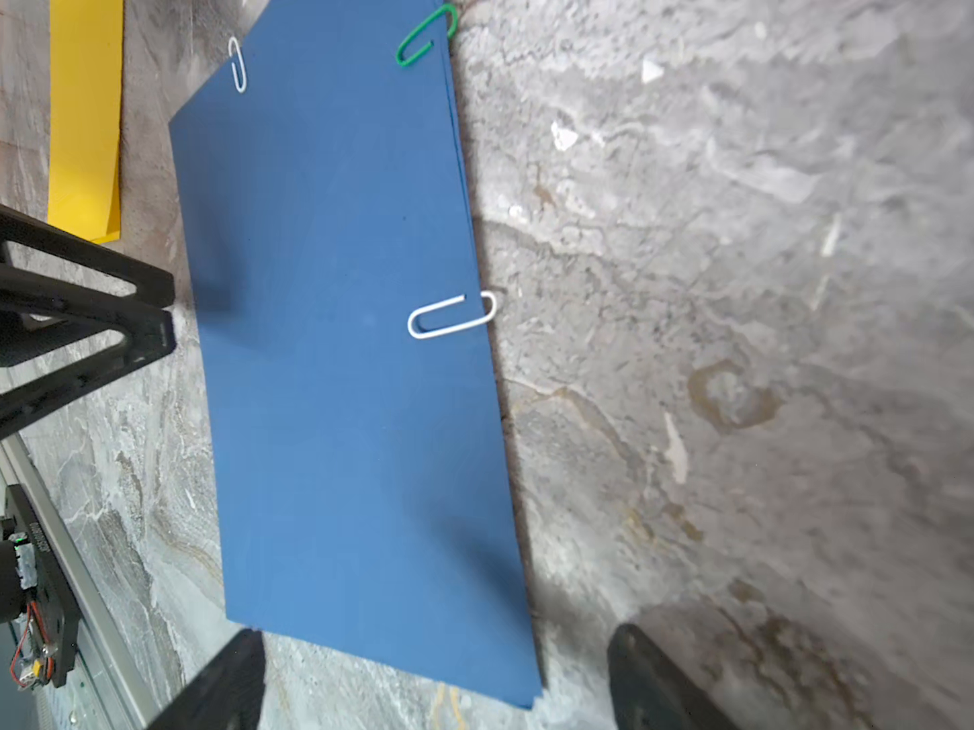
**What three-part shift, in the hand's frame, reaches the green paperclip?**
You'd move 0.3 inches to the left, 4.6 inches up and 3.7 inches forward.

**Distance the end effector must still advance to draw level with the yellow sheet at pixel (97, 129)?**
10.3 inches more.

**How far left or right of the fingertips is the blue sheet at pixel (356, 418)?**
Close to 1.1 inches to the left.

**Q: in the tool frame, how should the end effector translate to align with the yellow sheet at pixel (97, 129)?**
About 8.7 inches to the left and 4.0 inches up.

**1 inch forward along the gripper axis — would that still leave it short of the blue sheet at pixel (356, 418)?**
yes

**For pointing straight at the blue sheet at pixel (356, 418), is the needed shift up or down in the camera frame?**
The gripper should go up.

